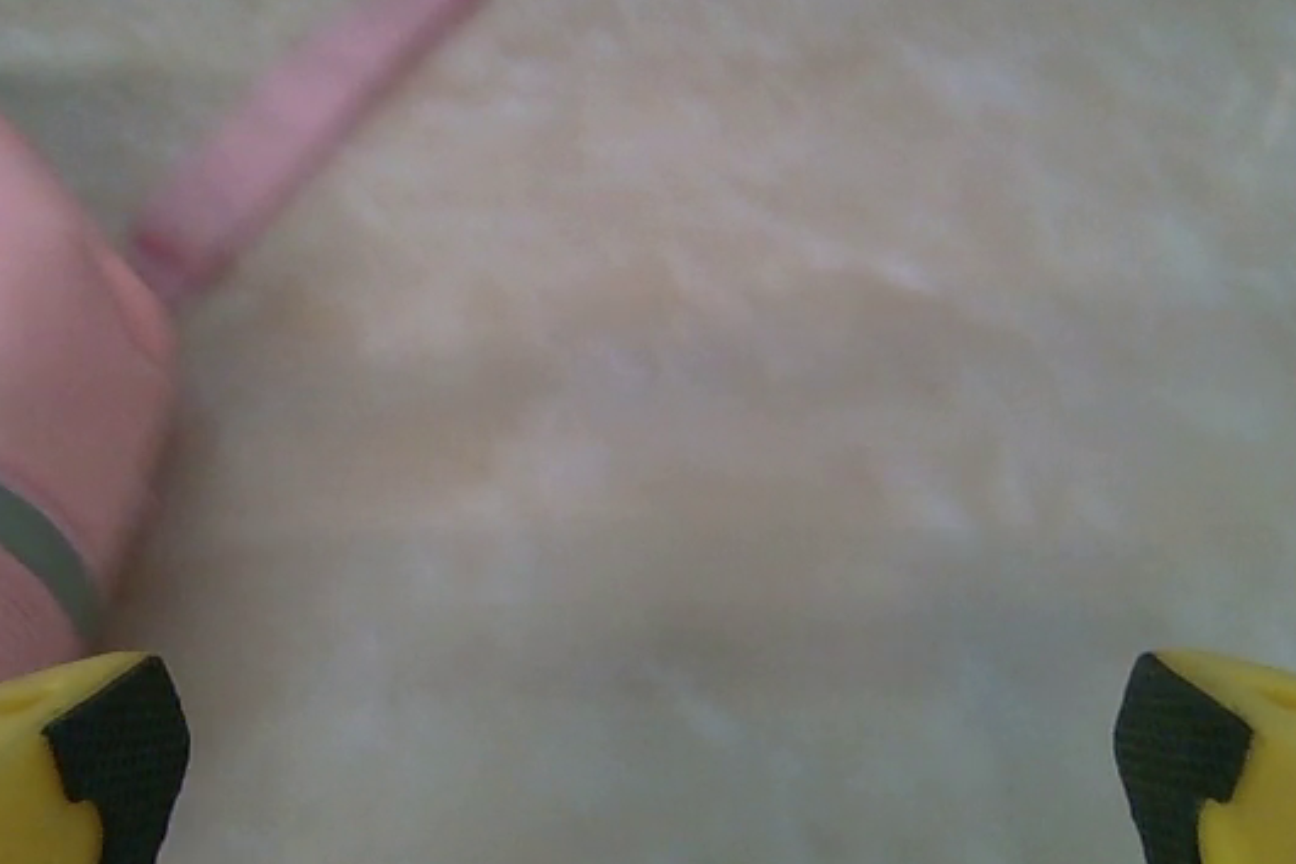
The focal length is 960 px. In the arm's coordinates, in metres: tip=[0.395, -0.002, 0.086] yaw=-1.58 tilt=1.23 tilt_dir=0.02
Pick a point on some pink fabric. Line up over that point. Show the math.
Pink fabric: at (18, 335)
Where the gripper would land: below the image
Gap right in the image ≈ -0.106 m
Gap up in the image ≈ 0.071 m
Image right, in the arm's axes = (cos(yaw), sin(yaw)) = (cos(-1.58), sin(-1.58)) = (-0.009, -1.000)
Image up, in the arm's axes = (-sin(yaw), cos(yaw)) = (1.000, -0.009)
Move = gap right × image right + gap up × image up = -0.106 × (-0.009, -1.000) + 0.071 × (1.000, -0.009) = (0.072, 0.105) m
Goal = tip + move = (0.395, -0.002) + (0.072, 0.105) = (0.467, 0.103) m
Length of the move = √(0.072² + 0.105²) = 0.127 m
Lined up before moving (within 0.02 m)? 0.127 ≥ 0.02, so no
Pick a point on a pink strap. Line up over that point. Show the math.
Pink strap: at (303, 108)
Where the gripper would land: below the image
Gap right in the image ≈ -0.117 m
Gap up in the image ≈ 0.232 m
Image right, in the arm's axes = (cos(yaw), sin(yaw)) = (cos(-1.58), sin(-1.58)) = (-0.009, -1.000)
Image up, in the arm's axes = (-sin(yaw), cos(yaw)) = (1.000, -0.009)
Move = gap right × image right + gap up × image up = -0.117 × (-0.009, -1.000) + 0.232 × (1.000, -0.009) = (0.233, 0.115) m
Goal = tip + move = (0.395, -0.002) + (0.233, 0.115) = (0.628, 0.113) m
Length of the move = √(0.233² + 0.115²) = 0.260 m
Lined up before moving (within 0.02 m)? 0.260 ≥ 0.02, so no
